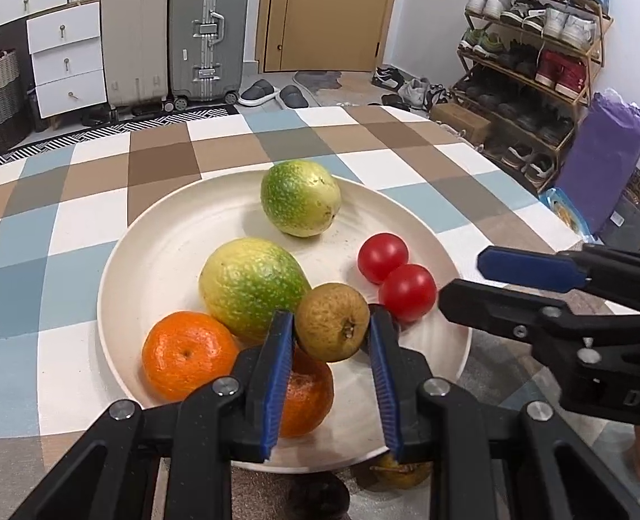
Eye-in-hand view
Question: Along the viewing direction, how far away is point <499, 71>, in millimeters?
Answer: 1214 millimeters

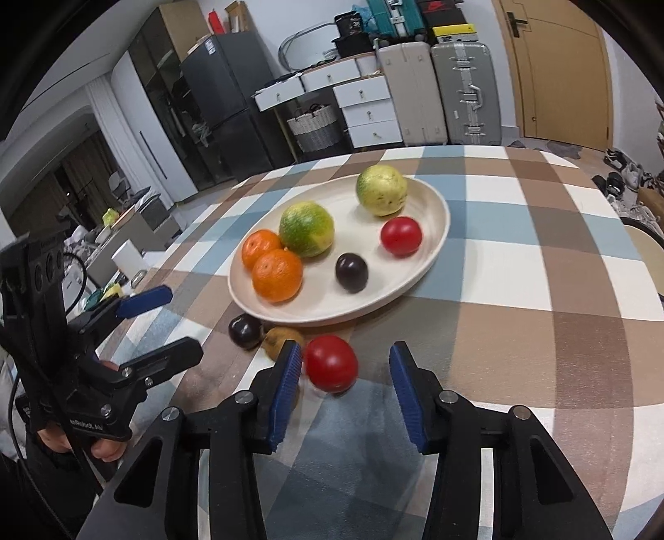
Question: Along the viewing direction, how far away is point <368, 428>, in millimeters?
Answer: 119 millimeters

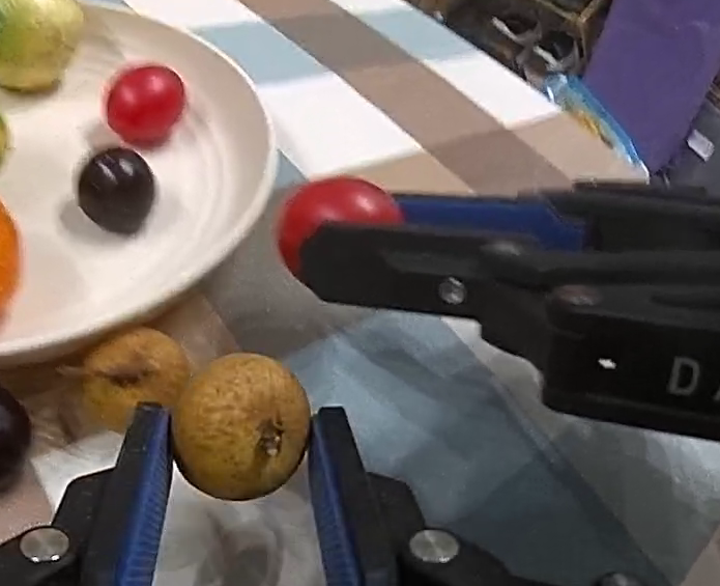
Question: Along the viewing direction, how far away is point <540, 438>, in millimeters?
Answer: 188 millimeters

